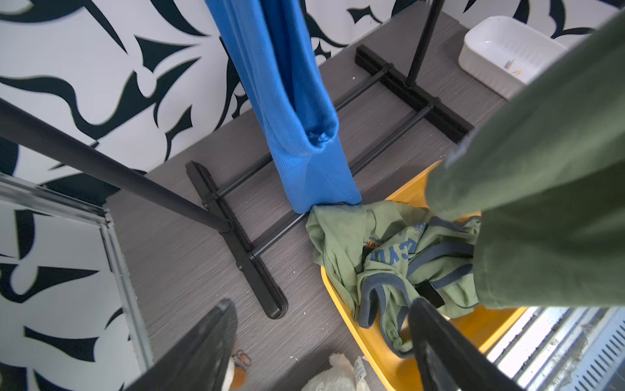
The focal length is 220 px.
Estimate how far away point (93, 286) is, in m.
0.463
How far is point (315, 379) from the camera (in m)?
0.335
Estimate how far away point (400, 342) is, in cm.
36.1
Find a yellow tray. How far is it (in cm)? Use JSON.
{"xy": [485, 325], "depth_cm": 34.9}
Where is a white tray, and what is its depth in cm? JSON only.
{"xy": [504, 44], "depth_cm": 61.2}
